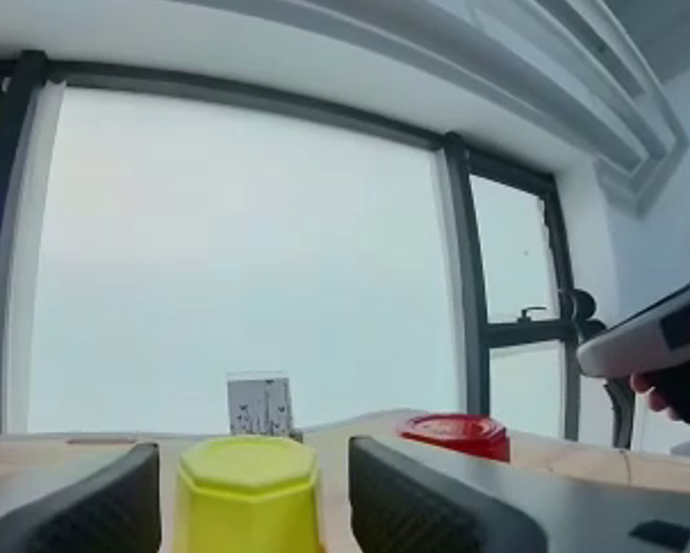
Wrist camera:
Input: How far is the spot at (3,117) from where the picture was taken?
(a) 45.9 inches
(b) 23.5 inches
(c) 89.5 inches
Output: (b)
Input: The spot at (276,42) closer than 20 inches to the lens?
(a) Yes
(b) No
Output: (b)
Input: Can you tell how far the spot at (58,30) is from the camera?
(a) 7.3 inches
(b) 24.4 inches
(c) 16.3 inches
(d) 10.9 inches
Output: (b)
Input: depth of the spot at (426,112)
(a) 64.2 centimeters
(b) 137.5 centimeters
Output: (b)
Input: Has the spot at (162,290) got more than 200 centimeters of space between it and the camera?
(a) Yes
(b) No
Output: (b)
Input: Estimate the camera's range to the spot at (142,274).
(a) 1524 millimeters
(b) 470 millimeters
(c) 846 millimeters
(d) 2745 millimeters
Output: (c)
